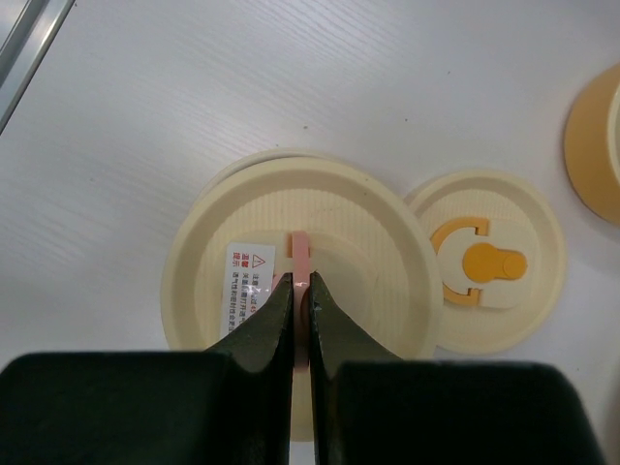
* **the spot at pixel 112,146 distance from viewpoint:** 22.8 centimeters.
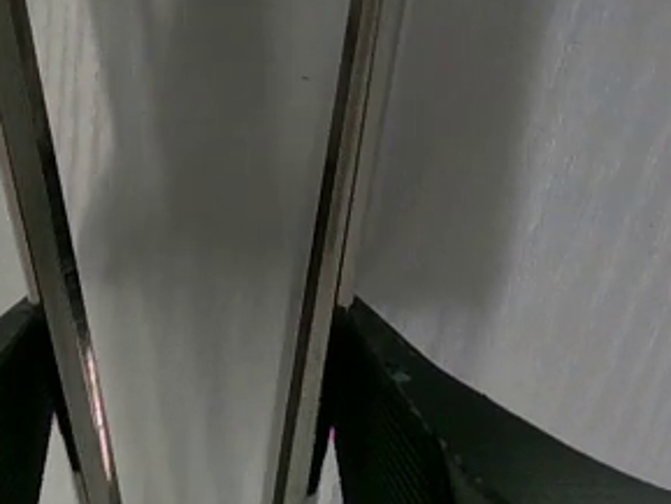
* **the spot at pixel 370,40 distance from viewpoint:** 13.2 centimeters.
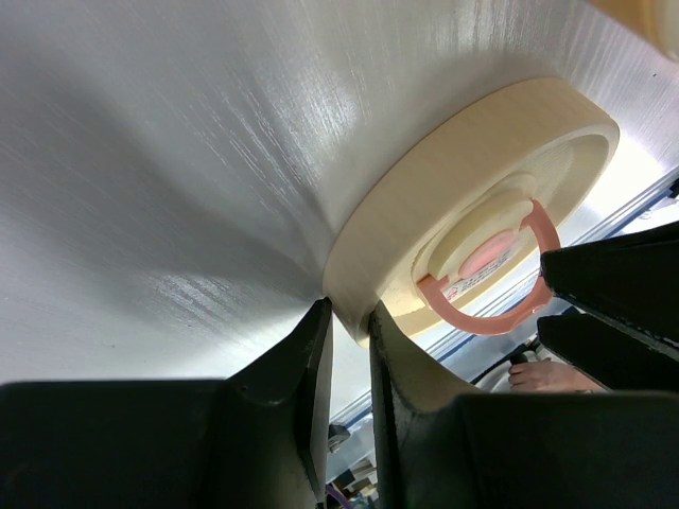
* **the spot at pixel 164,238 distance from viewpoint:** 7.9 centimeters.
